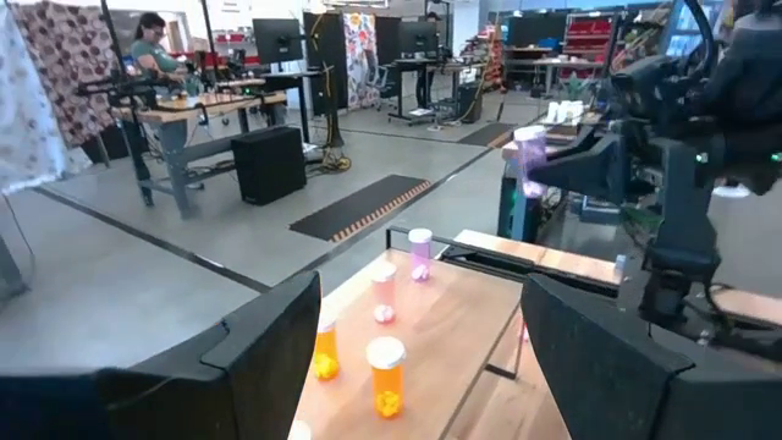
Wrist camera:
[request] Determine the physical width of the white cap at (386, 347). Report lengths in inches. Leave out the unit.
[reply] 1.1
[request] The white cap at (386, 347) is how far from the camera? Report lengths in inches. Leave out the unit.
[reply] 12.0
